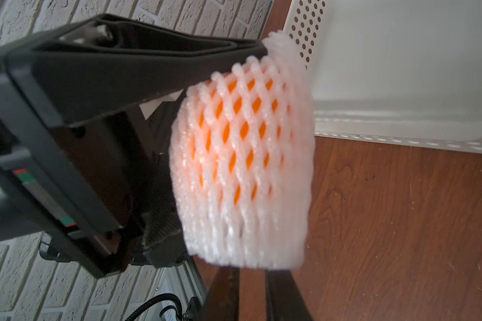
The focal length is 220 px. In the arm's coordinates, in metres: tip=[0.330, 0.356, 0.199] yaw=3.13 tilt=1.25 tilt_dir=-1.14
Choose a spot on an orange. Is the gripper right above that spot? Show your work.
Orange: at (239, 125)
Where the gripper would land: (426, 270)
Offset right in the picture ≈ 0.031 m, after correcting for the viewing angle (in raw pixels, the point is left of the landing spot)
Offset up in the picture ≈ 0.032 m
Picture right, in the arm's axes = (cos(yaw), sin(yaw)) = (cos(3.13), sin(3.13)) = (-1.000, 0.012)
Picture up, in the arm's axes = (-sin(yaw), cos(yaw)) = (-0.012, -1.000)
Move = offset right × picture right + offset up × picture up = 0.031 × (-1.000, 0.012) + 0.032 × (-0.012, -1.000) = (-0.031, -0.032) m
New position = tip + move = (0.330, 0.356) + (-0.031, -0.032) = (0.299, 0.324) m
Distance to move = √((-0.031)² + (-0.032)²) = 0.045 m
Lined up (within 0.02 m)? 0.045 ≥ 0.02, so no
